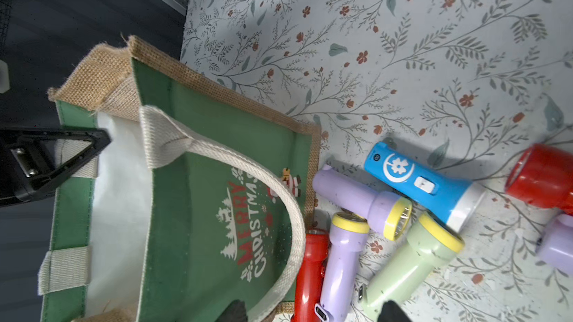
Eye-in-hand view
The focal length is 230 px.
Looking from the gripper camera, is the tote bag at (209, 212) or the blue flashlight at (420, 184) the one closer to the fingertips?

tote bag

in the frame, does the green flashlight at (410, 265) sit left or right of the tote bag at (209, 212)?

right

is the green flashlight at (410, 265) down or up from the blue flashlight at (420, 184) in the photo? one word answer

down

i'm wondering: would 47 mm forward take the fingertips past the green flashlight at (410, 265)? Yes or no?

No

